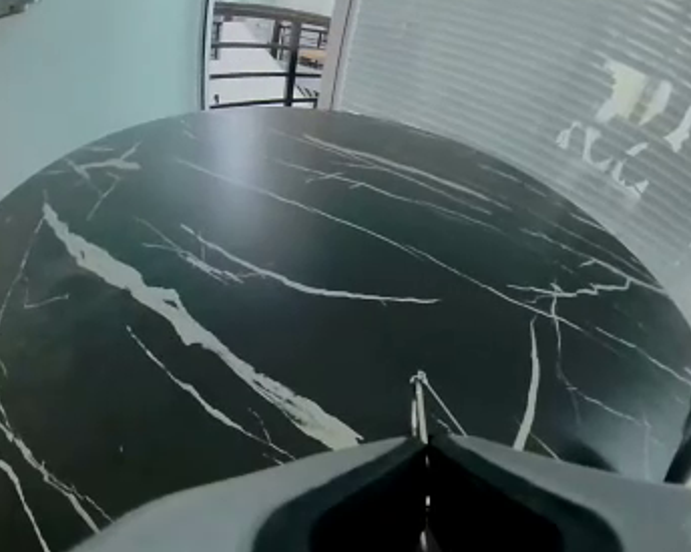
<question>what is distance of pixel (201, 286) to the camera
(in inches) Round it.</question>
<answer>8</answer>
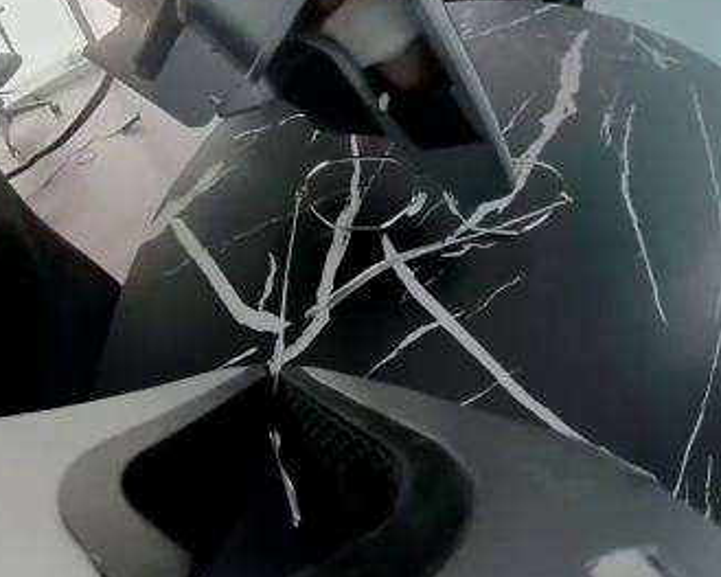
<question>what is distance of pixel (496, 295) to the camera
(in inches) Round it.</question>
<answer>7</answer>
